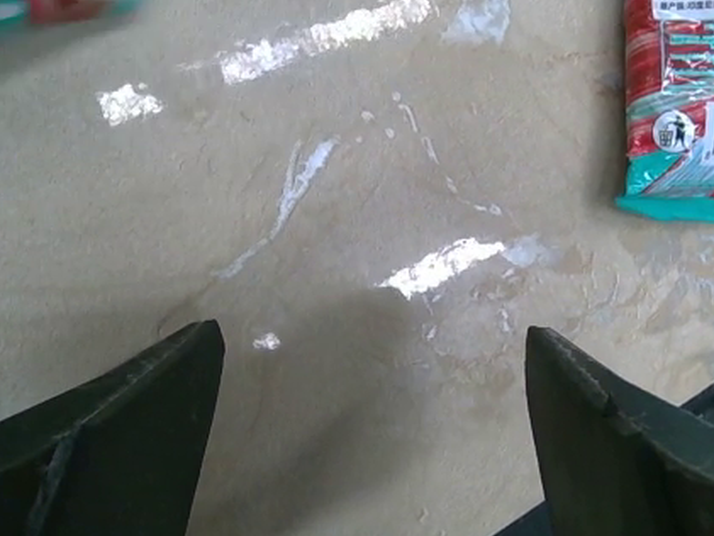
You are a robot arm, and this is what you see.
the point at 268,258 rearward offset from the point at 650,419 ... 82 millimeters.
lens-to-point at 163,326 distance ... 165 millimeters.
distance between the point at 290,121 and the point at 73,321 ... 71 millimeters.
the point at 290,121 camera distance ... 170 millimeters.
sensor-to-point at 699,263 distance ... 213 millimeters.
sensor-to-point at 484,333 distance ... 191 millimeters.
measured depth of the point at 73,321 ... 159 millimeters.
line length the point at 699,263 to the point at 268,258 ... 143 millimeters.
